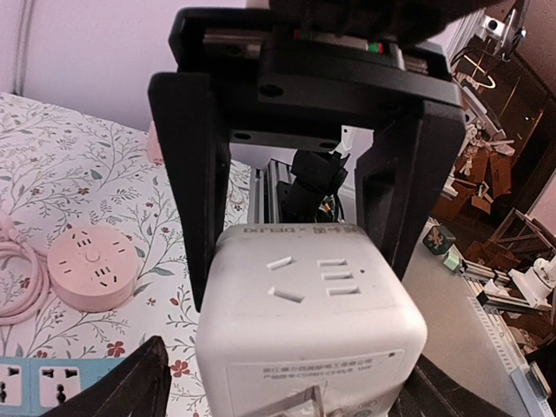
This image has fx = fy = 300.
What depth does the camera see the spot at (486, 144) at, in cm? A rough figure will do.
331 centimeters
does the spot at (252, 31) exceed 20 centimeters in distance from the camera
no
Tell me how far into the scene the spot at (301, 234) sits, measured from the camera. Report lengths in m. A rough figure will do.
0.10 meters
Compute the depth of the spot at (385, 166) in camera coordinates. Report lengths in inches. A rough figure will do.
4 inches
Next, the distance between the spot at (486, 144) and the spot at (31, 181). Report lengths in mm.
4492 millimeters
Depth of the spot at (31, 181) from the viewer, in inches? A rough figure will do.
13 inches
